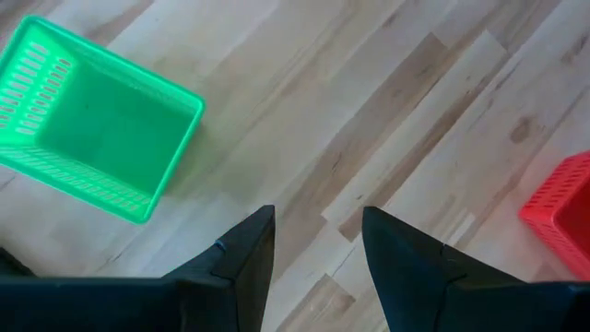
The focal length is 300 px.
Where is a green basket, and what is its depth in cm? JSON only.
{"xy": [99, 121], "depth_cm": 28.4}
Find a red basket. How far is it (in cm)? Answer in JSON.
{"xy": [556, 210], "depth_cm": 27.3}
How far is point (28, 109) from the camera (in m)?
0.26
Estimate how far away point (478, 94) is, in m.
0.33
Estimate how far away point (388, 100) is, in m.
0.32
